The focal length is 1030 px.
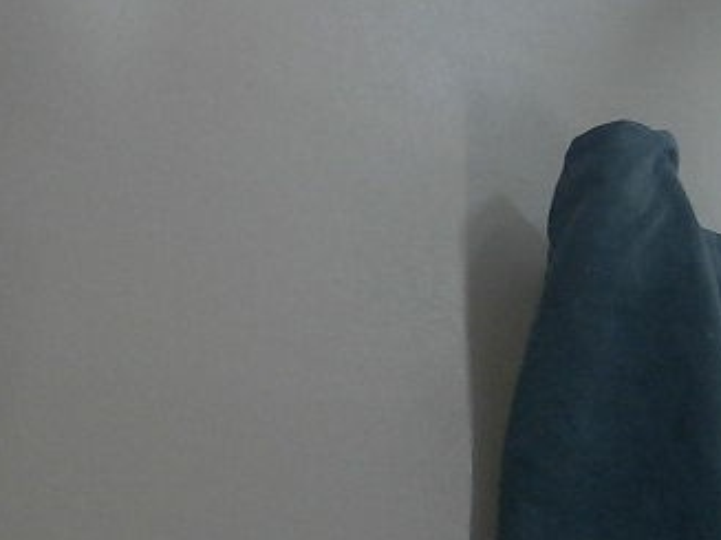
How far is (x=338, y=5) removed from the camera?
15.61 inches

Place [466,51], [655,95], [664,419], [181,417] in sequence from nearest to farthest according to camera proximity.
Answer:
[181,417] < [664,419] < [466,51] < [655,95]

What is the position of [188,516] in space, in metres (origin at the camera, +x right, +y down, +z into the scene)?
(-0.052, 0.075, 0.310)

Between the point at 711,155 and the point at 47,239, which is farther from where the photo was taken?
the point at 711,155

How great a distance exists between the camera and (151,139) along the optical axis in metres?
0.347

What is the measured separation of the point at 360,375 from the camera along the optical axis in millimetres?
347

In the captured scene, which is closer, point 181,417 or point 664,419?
point 181,417

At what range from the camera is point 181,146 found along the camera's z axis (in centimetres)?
35.1

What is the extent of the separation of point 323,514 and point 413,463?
0.037 meters

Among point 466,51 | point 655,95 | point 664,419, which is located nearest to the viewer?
point 664,419

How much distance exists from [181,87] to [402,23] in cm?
9.8

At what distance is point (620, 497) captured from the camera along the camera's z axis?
1.125 feet

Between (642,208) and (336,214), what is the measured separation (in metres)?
0.106

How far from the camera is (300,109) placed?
0.374 metres

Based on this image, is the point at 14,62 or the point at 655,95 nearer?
the point at 14,62

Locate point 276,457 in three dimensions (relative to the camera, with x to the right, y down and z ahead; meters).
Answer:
(-0.027, 0.060, 0.327)

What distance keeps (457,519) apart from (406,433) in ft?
0.107

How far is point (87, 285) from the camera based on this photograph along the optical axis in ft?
1.057

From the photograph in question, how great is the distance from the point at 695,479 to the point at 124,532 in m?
0.187

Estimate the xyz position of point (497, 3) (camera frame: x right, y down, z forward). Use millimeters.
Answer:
(57, -111, 427)

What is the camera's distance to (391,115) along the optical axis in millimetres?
388

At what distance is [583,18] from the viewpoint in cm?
44.2

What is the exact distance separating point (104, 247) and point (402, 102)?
0.427ft
